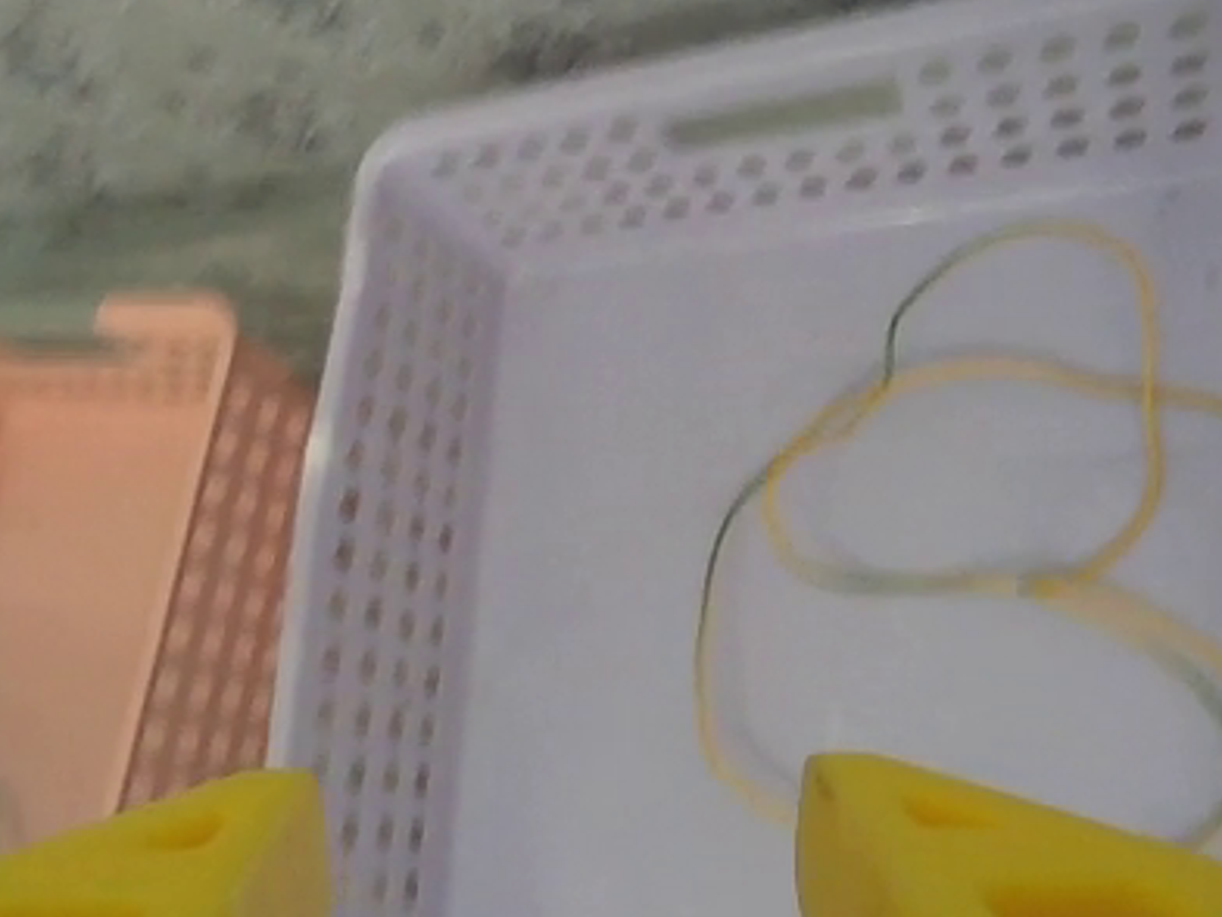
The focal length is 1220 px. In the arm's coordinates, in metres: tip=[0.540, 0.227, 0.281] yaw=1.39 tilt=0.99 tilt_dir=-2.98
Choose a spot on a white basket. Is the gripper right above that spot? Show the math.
White basket: pixel (615, 276)
Going straight down, the gripper lands at: (1028, 908)
Error right in the image ≈ -0.098 m
Error up in the image ≈ 0.201 m
Image right, in the arm's axes = (cos(yaw), sin(yaw)) = (cos(1.39), sin(1.39)) = (0.180, 0.984)
Image up, in the arm's axes = (-sin(yaw), cos(yaw)) = (-0.984, 0.180)
Move = error right × image right + error up × image up = -0.098 × (0.180, 0.984) + 0.201 × (-0.984, 0.180) = (-0.215, -0.060) m
Goal = tip + move = (0.540, 0.227) + (-0.215, -0.060) = (0.325, 0.167) m
Distance to move = √((-0.215)² + (-0.060)²) = 0.223 m
Lined up (within 0.02 m)? 0.223 ≥ 0.02, so no
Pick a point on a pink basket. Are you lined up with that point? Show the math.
Pink basket: pixel (116, 447)
Going straight down, the gripper lands at: (1028, 908)
Error right in the image ≈ -0.320 m
Error up in the image ≈ 0.182 m
Image right, in the arm's axes = (cos(yaw), sin(yaw)) = (cos(1.39), sin(1.39)) = (0.180, 0.984)
Image up, in the arm's axes = (-sin(yaw), cos(yaw)) = (-0.984, 0.180)
Move = error right × image right + error up × image up = -0.320 × (0.180, 0.984) + 0.182 × (-0.984, 0.180) = (-0.237, -0.282) m
Goal = tip + move = (0.540, 0.227) + (-0.237, -0.282) = (0.303, -0.055) m
Distance to move = √((-0.237)² + (-0.282)²) = 0.368 m
Lined up (within 0.02 m)? 0.368 ≥ 0.02, so no
